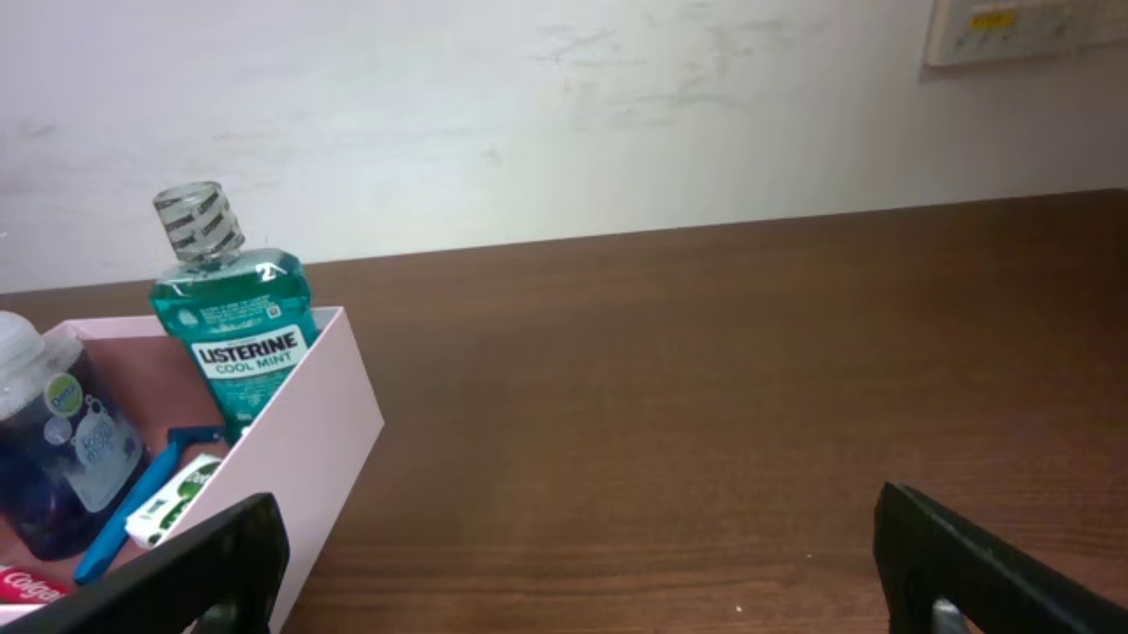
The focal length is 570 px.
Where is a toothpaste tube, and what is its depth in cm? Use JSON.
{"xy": [37, 590], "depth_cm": 26.9}
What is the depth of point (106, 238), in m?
0.64
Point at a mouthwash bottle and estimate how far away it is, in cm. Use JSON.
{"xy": [230, 298], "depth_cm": 29.9}
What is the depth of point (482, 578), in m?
0.28
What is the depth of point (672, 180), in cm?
59.5
